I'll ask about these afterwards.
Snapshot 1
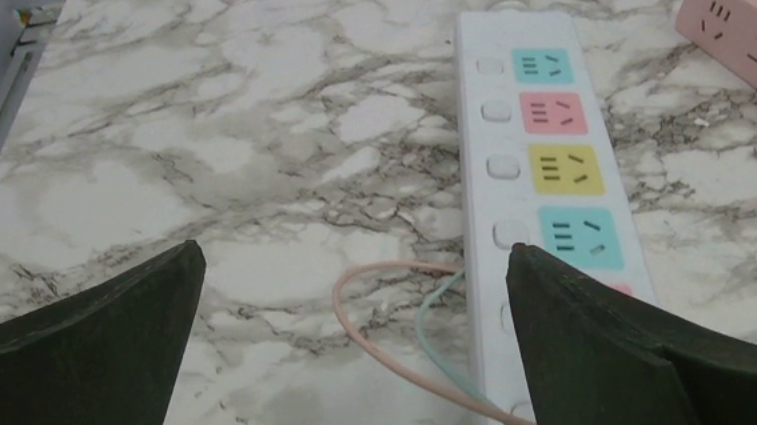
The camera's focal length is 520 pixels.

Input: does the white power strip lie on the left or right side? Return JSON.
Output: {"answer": "right"}
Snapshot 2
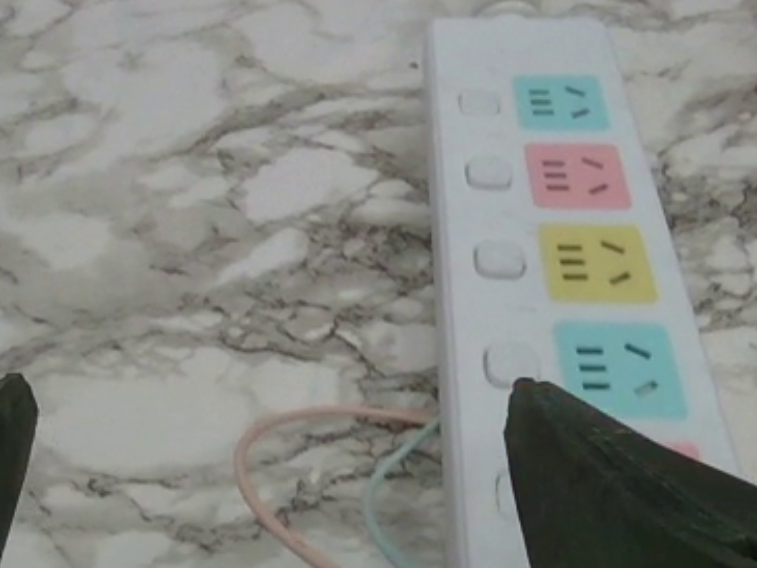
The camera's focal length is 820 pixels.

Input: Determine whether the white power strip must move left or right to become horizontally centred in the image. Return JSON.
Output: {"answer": "left"}
